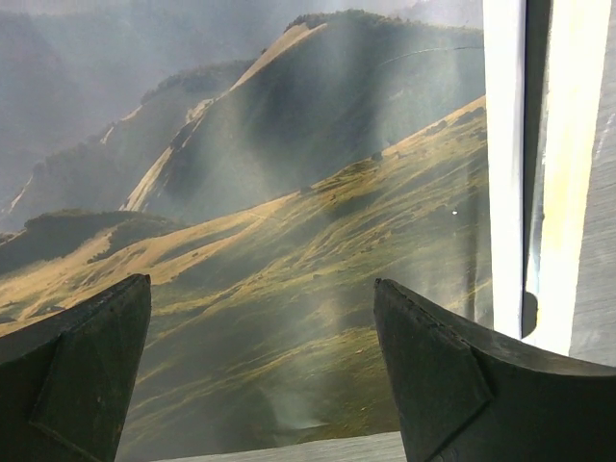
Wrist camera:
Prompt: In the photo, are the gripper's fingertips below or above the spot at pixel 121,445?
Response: above

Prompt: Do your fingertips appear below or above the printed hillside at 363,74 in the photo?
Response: below

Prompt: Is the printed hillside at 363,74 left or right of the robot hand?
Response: right

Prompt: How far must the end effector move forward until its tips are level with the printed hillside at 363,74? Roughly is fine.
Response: around 2in

